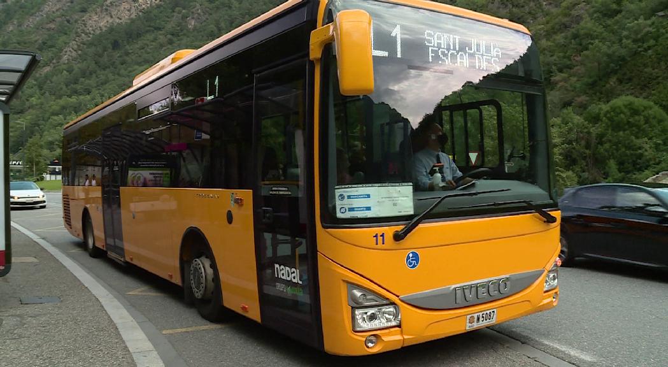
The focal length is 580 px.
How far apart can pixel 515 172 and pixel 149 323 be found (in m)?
4.13

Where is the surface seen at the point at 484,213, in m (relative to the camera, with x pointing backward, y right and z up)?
(-4.51, 1.17, -0.23)

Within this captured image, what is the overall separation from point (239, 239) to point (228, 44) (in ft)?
6.47

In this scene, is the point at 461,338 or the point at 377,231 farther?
the point at 461,338

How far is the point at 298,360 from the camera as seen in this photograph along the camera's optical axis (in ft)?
16.2

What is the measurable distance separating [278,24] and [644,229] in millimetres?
6550

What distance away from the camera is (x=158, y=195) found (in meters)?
7.44

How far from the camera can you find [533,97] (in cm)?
504

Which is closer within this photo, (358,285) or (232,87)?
(358,285)

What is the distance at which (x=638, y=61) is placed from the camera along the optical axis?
67.8 metres

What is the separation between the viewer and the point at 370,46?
3682 mm

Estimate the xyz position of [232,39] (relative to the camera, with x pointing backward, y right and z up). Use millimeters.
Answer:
(-5738, -1007, 1419)

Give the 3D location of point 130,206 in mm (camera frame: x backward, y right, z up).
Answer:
(-8648, -3026, -346)

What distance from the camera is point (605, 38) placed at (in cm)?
7062

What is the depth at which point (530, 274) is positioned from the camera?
15.8ft

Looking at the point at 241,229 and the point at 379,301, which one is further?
the point at 241,229

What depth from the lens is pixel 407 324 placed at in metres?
4.10

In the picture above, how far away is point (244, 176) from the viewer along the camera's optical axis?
5.24m

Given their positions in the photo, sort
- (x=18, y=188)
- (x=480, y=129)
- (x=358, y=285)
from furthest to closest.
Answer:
1. (x=18, y=188)
2. (x=480, y=129)
3. (x=358, y=285)

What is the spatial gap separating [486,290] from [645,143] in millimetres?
71006

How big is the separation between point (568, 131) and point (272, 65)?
66.6 m

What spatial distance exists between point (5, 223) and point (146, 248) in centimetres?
188

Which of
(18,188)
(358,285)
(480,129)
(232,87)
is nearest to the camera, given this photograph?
(358,285)
